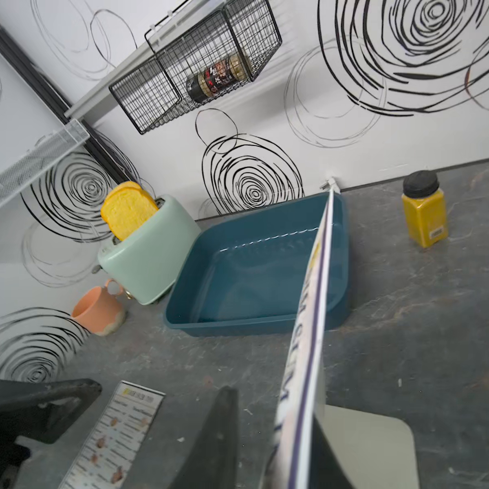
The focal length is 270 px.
Input: What is the maximum extent of the yellow jar located at column 423, row 201, in inches? Reply in plain English.
Output: The length of the yellow jar located at column 423, row 201 is about 4 inches.
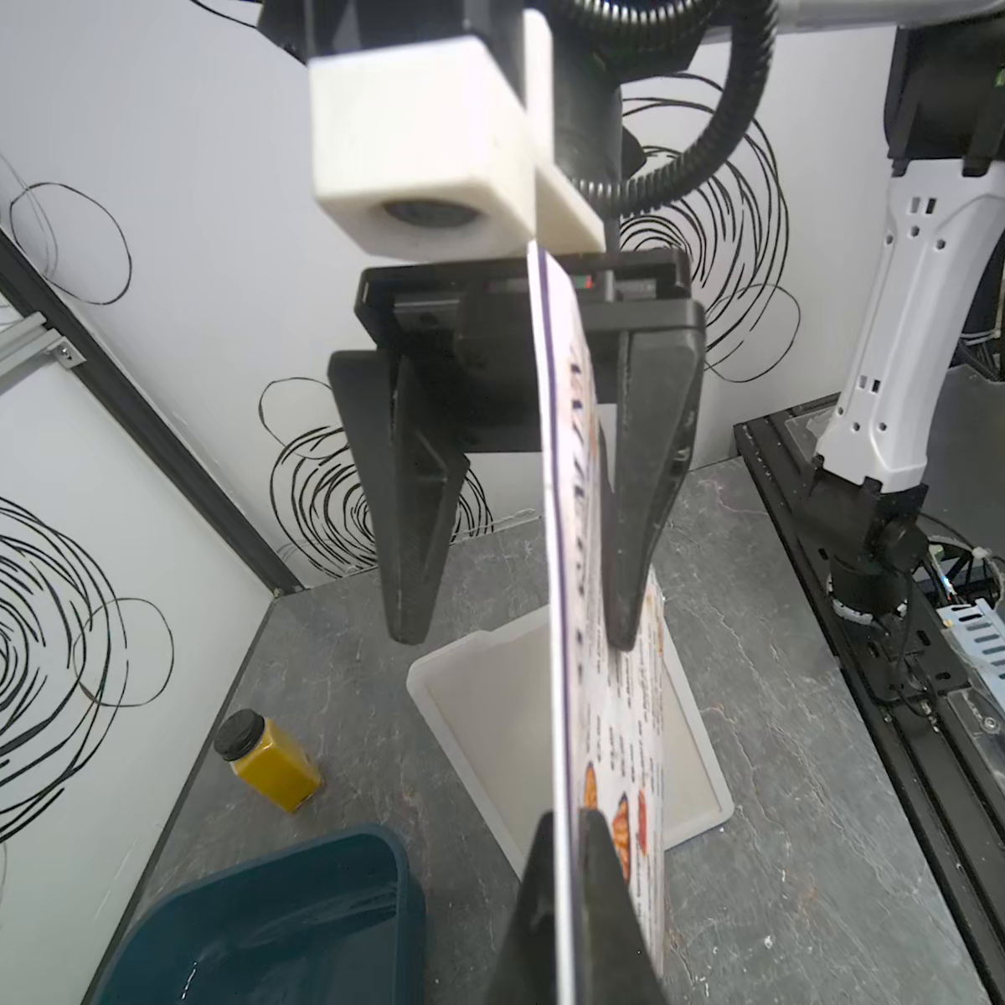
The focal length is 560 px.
Input: What is the maximum extent of the yellow bottle located at column 266, row 759, in inches? Reply in plain English.
Output: The length of the yellow bottle located at column 266, row 759 is about 4 inches.
